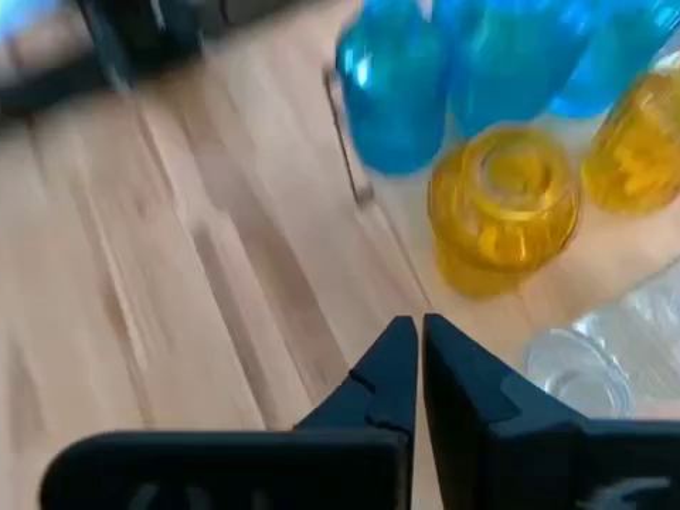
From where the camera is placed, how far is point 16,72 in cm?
58.4

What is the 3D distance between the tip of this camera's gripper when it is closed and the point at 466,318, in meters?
0.171

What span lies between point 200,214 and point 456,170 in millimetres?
336

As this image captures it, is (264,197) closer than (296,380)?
No

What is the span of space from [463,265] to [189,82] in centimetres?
45.1

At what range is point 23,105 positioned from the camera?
0.548 m

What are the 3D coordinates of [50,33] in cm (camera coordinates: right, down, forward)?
(-36.9, -28.4, 61.0)

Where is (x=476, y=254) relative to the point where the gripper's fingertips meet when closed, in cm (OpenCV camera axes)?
(4.7, -1.9, 10.7)

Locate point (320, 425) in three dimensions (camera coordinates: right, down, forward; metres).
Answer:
(-0.002, 0.022, 0.060)

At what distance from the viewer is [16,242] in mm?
507

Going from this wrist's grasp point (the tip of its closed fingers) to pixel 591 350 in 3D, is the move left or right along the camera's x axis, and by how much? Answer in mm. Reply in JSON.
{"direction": "right", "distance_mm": 90}

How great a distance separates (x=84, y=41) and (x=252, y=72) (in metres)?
0.216

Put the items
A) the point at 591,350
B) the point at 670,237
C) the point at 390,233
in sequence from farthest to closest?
the point at 390,233 > the point at 670,237 > the point at 591,350

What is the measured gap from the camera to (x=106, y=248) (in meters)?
0.490

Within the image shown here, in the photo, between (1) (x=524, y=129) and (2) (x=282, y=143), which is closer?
(1) (x=524, y=129)

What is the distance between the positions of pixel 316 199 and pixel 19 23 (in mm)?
487

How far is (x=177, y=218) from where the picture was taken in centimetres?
49.0

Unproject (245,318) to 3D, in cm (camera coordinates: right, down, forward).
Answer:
(-8.8, 6.0, 44.2)

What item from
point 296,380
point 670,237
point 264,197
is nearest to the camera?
point 670,237

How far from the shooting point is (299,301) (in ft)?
1.443

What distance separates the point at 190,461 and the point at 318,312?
0.400m

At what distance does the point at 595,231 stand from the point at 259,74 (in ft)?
1.369

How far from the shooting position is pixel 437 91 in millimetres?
247

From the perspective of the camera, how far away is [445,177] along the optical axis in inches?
8.74

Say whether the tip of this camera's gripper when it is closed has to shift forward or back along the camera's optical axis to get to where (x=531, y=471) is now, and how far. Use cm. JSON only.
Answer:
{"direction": "back", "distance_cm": 6.4}

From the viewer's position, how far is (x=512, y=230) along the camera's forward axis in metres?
0.203

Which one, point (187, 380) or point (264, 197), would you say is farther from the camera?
point (264, 197)
